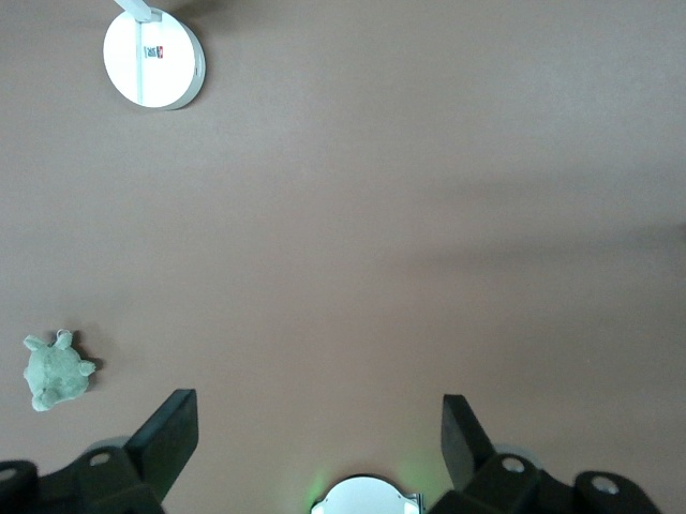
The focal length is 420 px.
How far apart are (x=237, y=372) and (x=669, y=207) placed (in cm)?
68.3

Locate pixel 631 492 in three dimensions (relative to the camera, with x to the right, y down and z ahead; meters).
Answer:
(0.065, 0.053, 0.094)

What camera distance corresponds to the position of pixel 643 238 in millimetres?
588

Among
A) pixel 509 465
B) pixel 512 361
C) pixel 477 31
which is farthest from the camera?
pixel 512 361

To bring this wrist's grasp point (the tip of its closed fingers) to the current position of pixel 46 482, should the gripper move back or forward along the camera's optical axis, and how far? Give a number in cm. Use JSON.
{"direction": "back", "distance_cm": 6.2}

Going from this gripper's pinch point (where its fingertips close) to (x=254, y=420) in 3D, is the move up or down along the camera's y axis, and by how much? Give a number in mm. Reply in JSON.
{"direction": "down", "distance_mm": 203}

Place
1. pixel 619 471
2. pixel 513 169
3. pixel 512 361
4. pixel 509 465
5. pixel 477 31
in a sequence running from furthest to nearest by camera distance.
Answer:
1. pixel 619 471
2. pixel 512 361
3. pixel 513 169
4. pixel 477 31
5. pixel 509 465

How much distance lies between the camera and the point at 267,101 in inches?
22.05

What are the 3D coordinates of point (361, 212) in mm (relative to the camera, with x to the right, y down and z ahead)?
(22, -70, 594)

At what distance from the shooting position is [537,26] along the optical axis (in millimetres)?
525

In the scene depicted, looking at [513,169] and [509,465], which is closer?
[509,465]

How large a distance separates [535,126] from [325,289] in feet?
1.21

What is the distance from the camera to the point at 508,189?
22.76 inches

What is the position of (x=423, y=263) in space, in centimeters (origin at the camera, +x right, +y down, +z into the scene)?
(11.4, 0.3, 61.0)

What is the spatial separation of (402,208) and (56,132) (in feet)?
1.64

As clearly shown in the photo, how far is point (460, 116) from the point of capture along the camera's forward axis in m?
0.56

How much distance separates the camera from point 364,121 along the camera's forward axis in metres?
0.56

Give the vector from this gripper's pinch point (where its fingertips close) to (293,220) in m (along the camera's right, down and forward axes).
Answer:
(-0.067, -0.122, 0.436)

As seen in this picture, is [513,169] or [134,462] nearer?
[134,462]

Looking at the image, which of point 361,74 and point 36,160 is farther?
point 36,160

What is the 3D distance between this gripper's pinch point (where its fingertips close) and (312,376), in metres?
0.52

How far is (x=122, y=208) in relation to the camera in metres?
0.60

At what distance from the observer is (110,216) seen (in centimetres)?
60.9

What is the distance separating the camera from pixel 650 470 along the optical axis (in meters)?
0.69

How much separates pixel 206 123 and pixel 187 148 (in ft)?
0.15

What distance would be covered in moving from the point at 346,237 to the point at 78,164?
1.309 feet

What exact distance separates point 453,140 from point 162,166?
41.0 cm
